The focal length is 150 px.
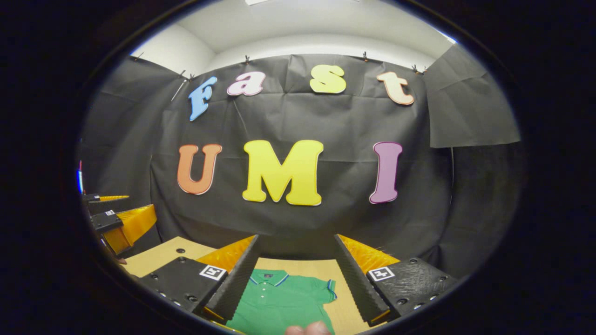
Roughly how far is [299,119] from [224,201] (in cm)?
57.3

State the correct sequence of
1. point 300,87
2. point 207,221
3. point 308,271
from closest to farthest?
point 308,271
point 207,221
point 300,87

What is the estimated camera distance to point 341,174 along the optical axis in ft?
2.06

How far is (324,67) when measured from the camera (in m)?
0.74

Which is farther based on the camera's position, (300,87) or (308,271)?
(300,87)

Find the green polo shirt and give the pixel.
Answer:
(284, 300)

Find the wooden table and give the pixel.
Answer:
(158, 256)

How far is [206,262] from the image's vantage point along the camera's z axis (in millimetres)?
74

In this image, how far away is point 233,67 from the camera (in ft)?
2.52

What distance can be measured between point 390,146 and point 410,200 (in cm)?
33.8

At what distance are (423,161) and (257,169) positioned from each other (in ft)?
2.85

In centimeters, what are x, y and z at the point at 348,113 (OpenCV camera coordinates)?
(25.4, -33.4, 68.1)

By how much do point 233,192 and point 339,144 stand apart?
542 mm

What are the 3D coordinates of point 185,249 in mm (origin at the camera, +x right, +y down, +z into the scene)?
(-591, 464, 499)

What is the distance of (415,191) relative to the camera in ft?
1.96

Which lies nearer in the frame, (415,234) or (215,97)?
(415,234)

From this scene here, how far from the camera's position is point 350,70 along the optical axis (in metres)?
0.73

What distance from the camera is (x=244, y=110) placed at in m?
0.69

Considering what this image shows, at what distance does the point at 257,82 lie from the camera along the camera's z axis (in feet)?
2.39
